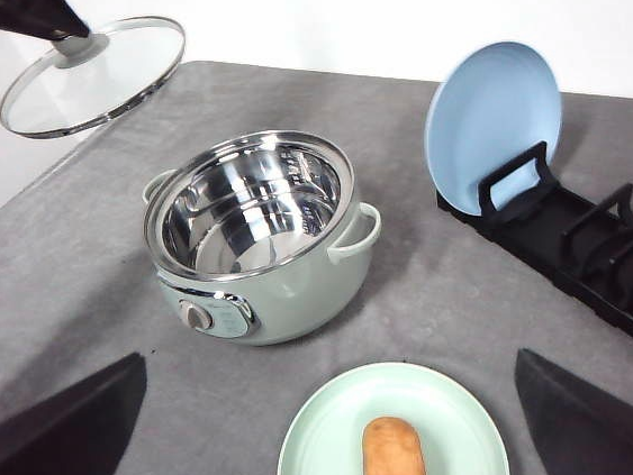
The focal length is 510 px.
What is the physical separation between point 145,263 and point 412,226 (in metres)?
0.375

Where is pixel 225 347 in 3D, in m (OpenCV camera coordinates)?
(-0.106, 0.129, 0.595)

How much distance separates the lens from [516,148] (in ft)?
2.063

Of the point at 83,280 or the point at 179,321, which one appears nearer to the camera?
the point at 179,321

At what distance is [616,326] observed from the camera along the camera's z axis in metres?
0.505

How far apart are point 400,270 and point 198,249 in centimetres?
24.9

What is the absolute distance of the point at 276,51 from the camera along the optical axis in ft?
3.376

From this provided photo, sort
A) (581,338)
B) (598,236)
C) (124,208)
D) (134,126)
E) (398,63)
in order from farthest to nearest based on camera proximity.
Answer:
(134,126) > (398,63) > (124,208) > (598,236) > (581,338)

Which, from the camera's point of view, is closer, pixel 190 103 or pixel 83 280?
pixel 83 280

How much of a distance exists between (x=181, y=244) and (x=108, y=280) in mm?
185

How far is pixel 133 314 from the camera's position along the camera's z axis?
26.14 inches

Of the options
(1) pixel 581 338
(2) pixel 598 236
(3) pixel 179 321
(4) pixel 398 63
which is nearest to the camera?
(1) pixel 581 338

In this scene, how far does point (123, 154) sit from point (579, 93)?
30.55 inches

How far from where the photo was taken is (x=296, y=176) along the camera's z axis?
645mm

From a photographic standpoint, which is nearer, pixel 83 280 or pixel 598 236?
pixel 598 236

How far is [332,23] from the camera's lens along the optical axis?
920mm

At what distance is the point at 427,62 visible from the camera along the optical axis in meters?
0.876

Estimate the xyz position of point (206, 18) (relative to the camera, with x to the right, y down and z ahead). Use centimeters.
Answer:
(-22.5, -44.9, 106.1)

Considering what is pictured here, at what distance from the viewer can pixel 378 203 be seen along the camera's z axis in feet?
2.316

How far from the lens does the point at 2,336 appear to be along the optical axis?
0.690 metres

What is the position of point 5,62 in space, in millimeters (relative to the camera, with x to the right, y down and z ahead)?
(-866, -488, 1452)

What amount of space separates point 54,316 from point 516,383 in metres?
0.711

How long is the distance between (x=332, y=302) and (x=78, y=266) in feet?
1.378
